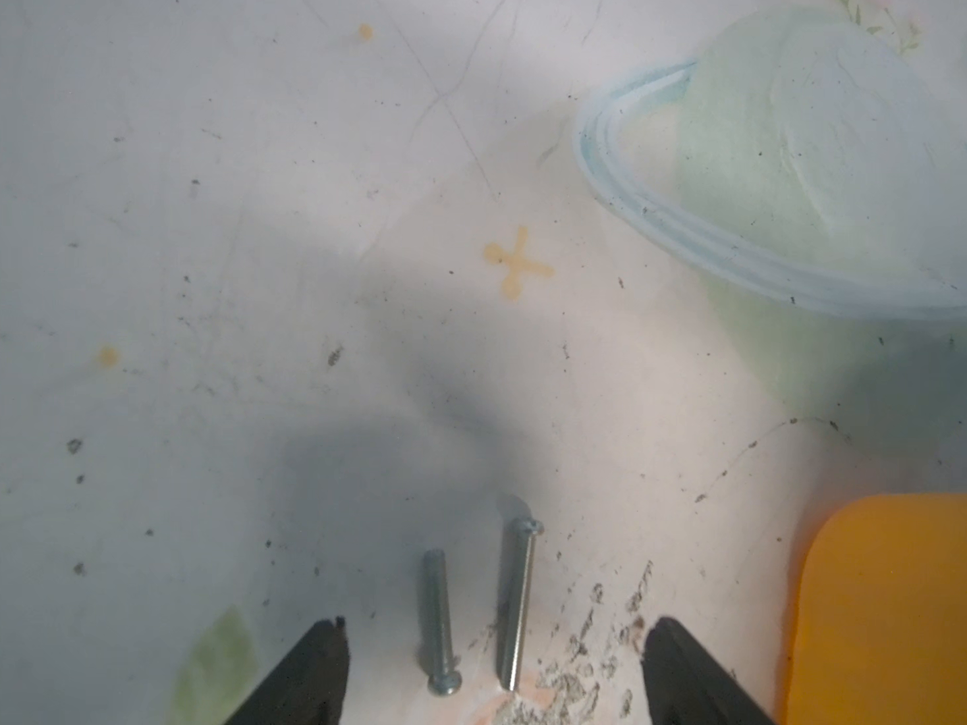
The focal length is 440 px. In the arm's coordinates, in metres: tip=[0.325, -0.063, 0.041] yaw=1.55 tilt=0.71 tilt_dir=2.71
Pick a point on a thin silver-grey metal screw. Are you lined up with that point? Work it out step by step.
Thin silver-grey metal screw: at (443, 677)
Going straight down, the gripper lands at: (457, 585)
Error right in the image ≈ -0.004 m
Error up in the image ≈ -0.021 m
Image right, in the arm's axes = (cos(yaw), sin(yaw)) = (cos(1.55), sin(1.55)) = (0.021, 1.000)
Image up, in the arm's axes = (-sin(yaw), cos(yaw)) = (-1.000, 0.021)
Move = error right × image right + error up × image up = -0.004 × (0.021, 1.000) + (-0.021) × (-1.000, 0.021) = (0.021, -0.004) m
Target = tip + move = (0.325, -0.063) + (0.021, -0.004) = (0.346, -0.067) m
Length of the move = √(0.021² + (-0.004)²) = 0.021 m
Lined up (within 0.02 m)? 0.021 ≥ 0.02, so no
